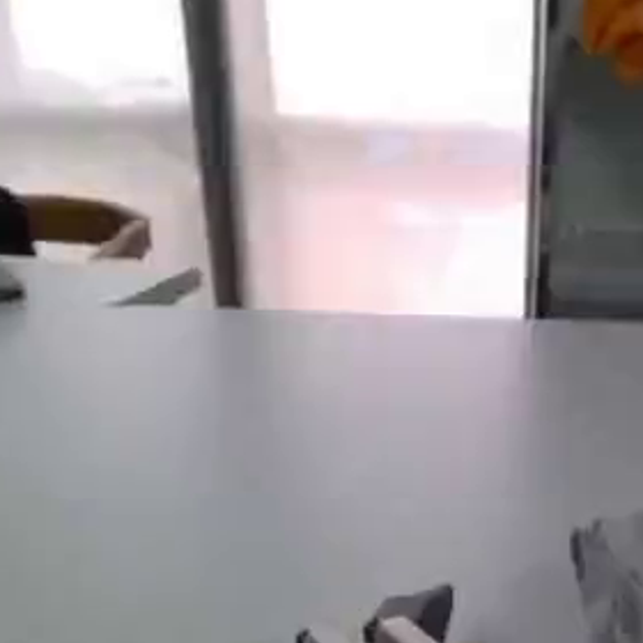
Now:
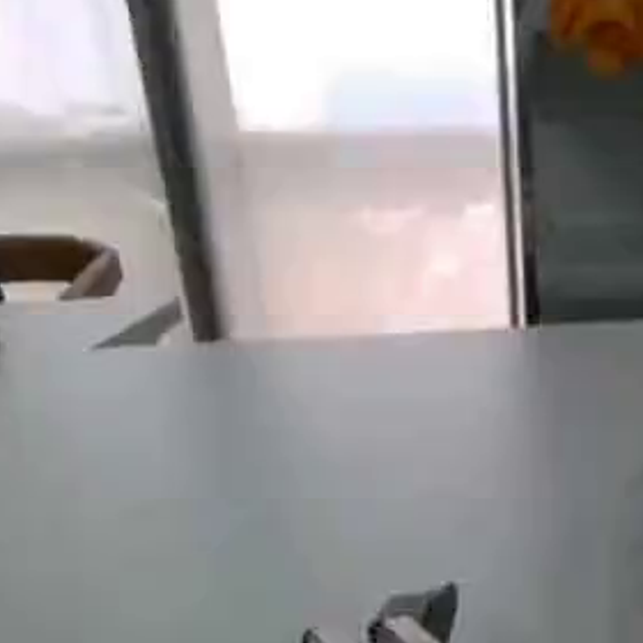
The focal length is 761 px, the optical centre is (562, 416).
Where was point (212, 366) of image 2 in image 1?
[228, 333]
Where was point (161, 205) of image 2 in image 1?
[195, 177]
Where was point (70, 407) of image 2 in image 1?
[83, 356]
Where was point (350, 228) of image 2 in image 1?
[375, 216]
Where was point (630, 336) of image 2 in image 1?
[621, 337]
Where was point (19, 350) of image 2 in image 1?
[44, 300]
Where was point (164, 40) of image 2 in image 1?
[211, 19]
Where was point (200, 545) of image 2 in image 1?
[186, 486]
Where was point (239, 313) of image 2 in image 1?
[260, 284]
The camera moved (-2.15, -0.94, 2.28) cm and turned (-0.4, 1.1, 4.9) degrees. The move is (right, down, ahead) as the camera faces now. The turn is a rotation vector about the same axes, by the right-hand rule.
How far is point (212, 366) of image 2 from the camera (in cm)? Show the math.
Same point in image 1: (228, 333)
Lens distortion: small
With the camera's turn undone = (228, 333) rotated by (0.4, -1.1, -4.9) degrees = (204, 357)
Shift in y = 357 - 366 = -9 px, too small to triangulate
Depth by eye ≈ 51.5 cm
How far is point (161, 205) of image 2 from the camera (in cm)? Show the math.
Same point in image 1: (195, 177)
Lens distortion: small
With the camera's turn undone = (195, 177) rotated by (0.4, -1.1, -4.9) degrees = (156, 202)
Shift in x = 156 - 161 = -5 px, too small to triangulate
Depth by eye ≈ 160.5 cm
